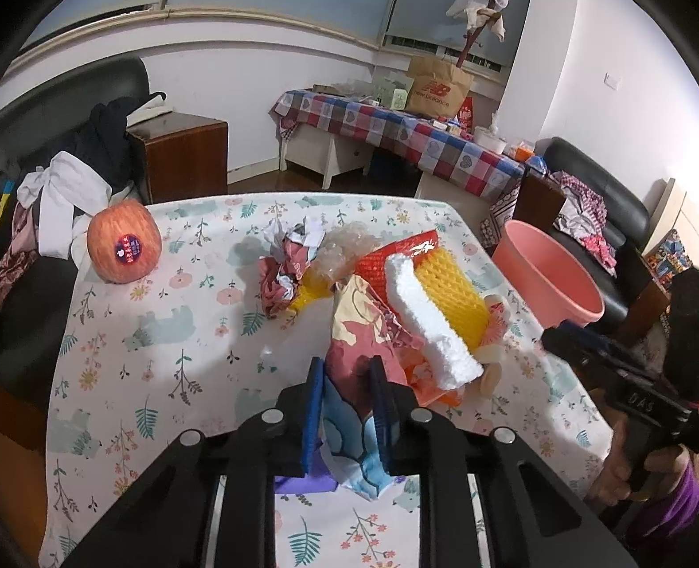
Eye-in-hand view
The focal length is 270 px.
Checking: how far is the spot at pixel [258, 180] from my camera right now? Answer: I'd say 1.45 metres.
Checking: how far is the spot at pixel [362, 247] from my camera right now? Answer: I'd say 0.23 metres.
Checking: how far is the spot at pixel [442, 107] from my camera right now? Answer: I'd say 1.17 metres.
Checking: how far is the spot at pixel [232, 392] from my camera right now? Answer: I'd say 0.17 metres.
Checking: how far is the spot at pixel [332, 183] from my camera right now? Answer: I'd say 1.56 metres.
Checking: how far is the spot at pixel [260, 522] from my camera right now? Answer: I'd say 0.04 metres.
